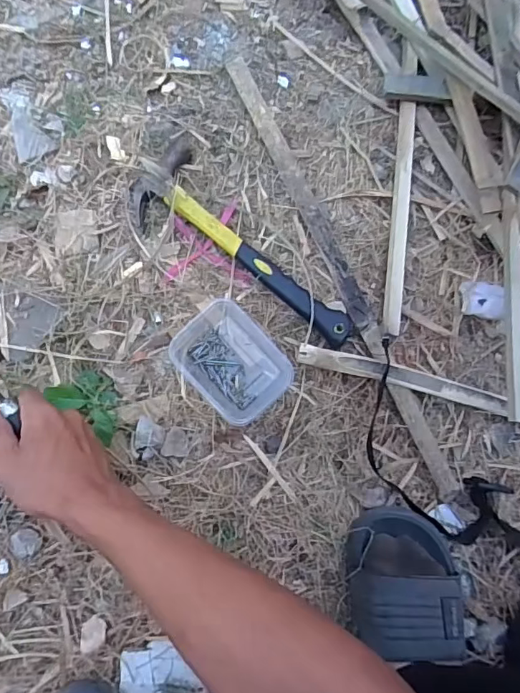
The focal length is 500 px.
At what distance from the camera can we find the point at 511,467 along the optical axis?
53.7 cm

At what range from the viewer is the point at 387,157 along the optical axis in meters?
0.56

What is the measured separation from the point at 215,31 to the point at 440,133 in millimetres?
277

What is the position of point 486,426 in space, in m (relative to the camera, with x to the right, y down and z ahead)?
(0.245, 0.086, 0.541)

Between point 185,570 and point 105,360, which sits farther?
point 105,360

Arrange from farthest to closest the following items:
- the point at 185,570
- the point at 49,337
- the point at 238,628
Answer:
1. the point at 49,337
2. the point at 185,570
3. the point at 238,628

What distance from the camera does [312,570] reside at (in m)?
0.51

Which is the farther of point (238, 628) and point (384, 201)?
point (384, 201)

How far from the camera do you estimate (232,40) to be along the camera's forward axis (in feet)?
1.85

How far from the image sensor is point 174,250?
51.6 centimetres

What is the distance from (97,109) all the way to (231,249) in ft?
0.71

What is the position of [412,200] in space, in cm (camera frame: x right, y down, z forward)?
(16.6, -15.8, 54.3)

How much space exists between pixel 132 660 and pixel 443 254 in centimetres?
52.1

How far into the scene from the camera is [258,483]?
1.674ft

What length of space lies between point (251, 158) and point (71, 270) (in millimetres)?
223

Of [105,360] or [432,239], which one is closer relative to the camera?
[105,360]

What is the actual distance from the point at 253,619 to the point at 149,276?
0.34 m

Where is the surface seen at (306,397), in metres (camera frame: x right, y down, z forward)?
(0.048, 0.053, 0.513)

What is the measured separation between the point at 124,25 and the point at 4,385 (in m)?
0.41

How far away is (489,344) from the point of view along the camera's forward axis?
0.55m

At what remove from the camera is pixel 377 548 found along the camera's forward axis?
0.48m

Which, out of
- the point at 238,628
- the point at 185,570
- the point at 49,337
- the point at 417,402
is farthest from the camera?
the point at 417,402

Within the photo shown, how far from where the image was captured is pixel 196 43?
558 millimetres
